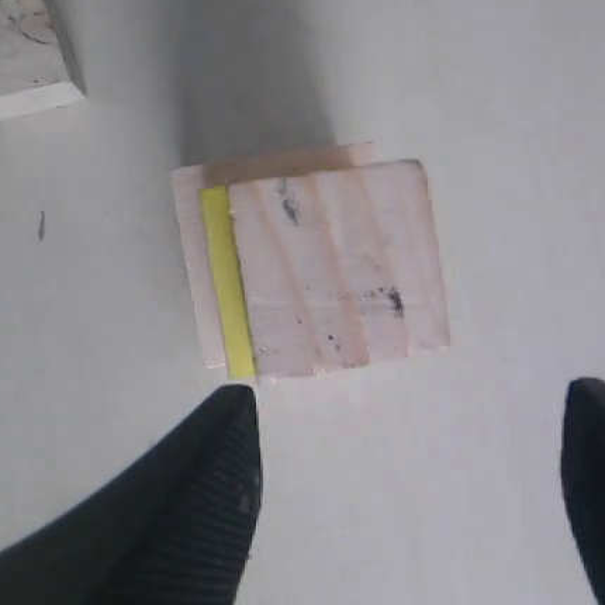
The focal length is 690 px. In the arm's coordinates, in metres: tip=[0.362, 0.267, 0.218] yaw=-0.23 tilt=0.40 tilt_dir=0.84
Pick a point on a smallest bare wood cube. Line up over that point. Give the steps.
Smallest bare wood cube: at (13, 54)
Where the gripper would land: (359, 369)
Gap right in the image: about -0.130 m
Gap up in the image: about 0.110 m
Image right, in the arm's axes = (cos(yaw), sin(yaw)) = (cos(-0.23), sin(-0.23)) = (0.974, -0.228)
Image up, in the arm's axes = (-sin(yaw), cos(yaw)) = (0.228, 0.974)
Move = gap right * image right + gap up * image up = -0.130 * (0.974, -0.228) + 0.110 * (0.228, 0.974) = (-0.102, 0.137) m
Target = tip + move = (0.362, 0.267) + (-0.102, 0.137) = (0.260, 0.404) m
Length of the move = sqrt((-0.102)^2 + 0.137^2) = 0.171 m
Lined up before the move (within 0.02 m)? 0.171 >= 0.02, so no
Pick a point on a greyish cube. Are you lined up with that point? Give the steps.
Greyish cube: at (338, 268)
Where the gripper would land: (359, 369)
Gap right in the image: about -0.005 m
Gap up in the image: about 0.027 m
Image right, in the arm's axes = (cos(yaw), sin(yaw)) = (cos(-0.23), sin(-0.23)) = (0.974, -0.228)
Image up, in the arm's axes = (-sin(yaw), cos(yaw)) = (0.228, 0.974)
Move = gap right * image right + gap up * image up = -0.005 * (0.974, -0.228) + 0.027 * (0.228, 0.974) = (0.001, 0.027) m
Target = tip + move = (0.362, 0.267) + (0.001, 0.027) = (0.363, 0.294) m
Length of the move = sqrt(0.001^2 + 0.027^2) = 0.027 m
Lined up (within 0.02 m)? 0.027 >= 0.02, so no
